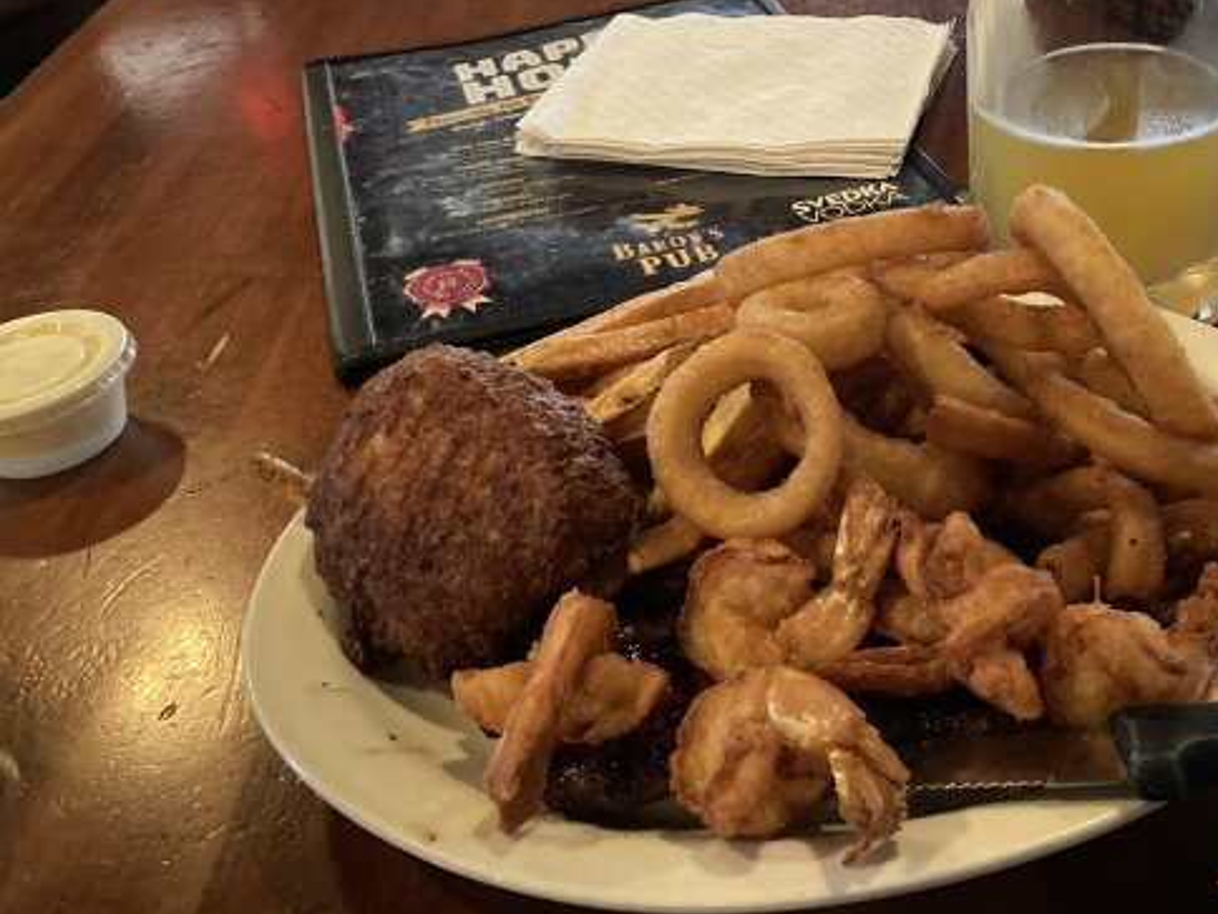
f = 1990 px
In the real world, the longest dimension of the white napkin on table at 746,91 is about 15.3 cm.
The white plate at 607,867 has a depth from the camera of 41.8 cm.
